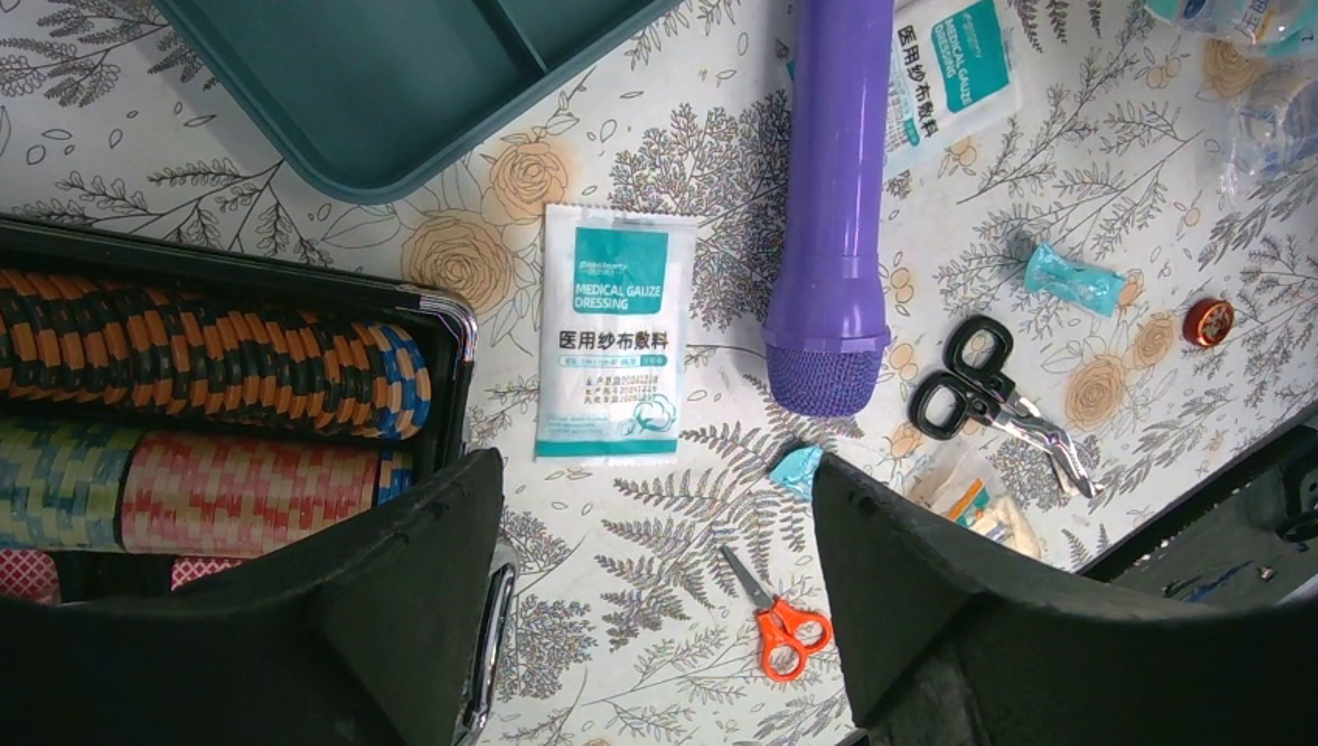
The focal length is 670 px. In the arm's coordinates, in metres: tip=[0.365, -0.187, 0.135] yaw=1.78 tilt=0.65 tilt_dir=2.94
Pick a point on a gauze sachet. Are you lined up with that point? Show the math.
Gauze sachet: pixel (619, 255)
Going straight down, the gripper lands at: (566, 345)
Gap right in the image ~ 0.021 m
Gap up in the image ~ 0.034 m
Image right, in the arm's axes = (cos(yaw), sin(yaw)) = (cos(1.78), sin(1.78)) = (-0.208, 0.978)
Image up, in the arm's axes = (-sin(yaw), cos(yaw)) = (-0.978, -0.208)
Move = gap right * image right + gap up * image up = 0.021 * (-0.208, 0.978) + 0.034 * (-0.978, -0.208) = (-0.038, 0.013) m
New position = tip + move = (0.365, -0.187) + (-0.038, 0.013) = (0.327, -0.174) m
Distance to move = sqrt((-0.038)**2 + 0.013**2) = 0.040 m
Lined up (within 0.02 m)? 0.040 >= 0.02, so no
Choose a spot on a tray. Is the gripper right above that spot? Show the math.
Tray: pixel (376, 86)
Going straight down, the gripper lands at: (566, 345)
Gap right in the image ~ -0.059 m
Gap up in the image ~ 0.091 m
Image right, in the arm's axes = (cos(yaw), sin(yaw)) = (cos(1.78), sin(1.78)) = (-0.208, 0.978)
Image up, in the arm's axes = (-sin(yaw), cos(yaw)) = (-0.978, -0.208)
Move = gap right * image right + gap up * image up = -0.059 * (-0.208, 0.978) + 0.091 * (-0.978, -0.208) = (-0.077, -0.077) m
New position = tip + move = (0.365, -0.187) + (-0.077, -0.077) = (0.288, -0.264) m
Distance to move = sqrt((-0.077)**2 + (-0.077)**2) = 0.109 m
Lined up (within 0.02 m)? 0.109 >= 0.02, so no
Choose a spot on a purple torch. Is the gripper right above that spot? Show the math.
Purple torch: pixel (826, 327)
Going straight down, the gripper lands at: (566, 345)
Gap right in the image ~ 0.088 m
Gap up in the image ~ 0.011 m
Image right, in the arm's axes = (cos(yaw), sin(yaw)) = (cos(1.78), sin(1.78)) = (-0.208, 0.978)
Image up, in the arm's axes = (-sin(yaw), cos(yaw)) = (-0.978, -0.208)
Move = gap right * image right + gap up * image up = 0.088 * (-0.208, 0.978) + 0.011 * (-0.978, -0.208) = (-0.029, 0.084) m
New position = tip + move = (0.365, -0.187) + (-0.029, 0.084) = (0.336, -0.103) m
Distance to move = sqrt((-0.029)**2 + 0.084**2) = 0.089 m
Lined up (within 0.02 m)? 0.089 >= 0.02, so no
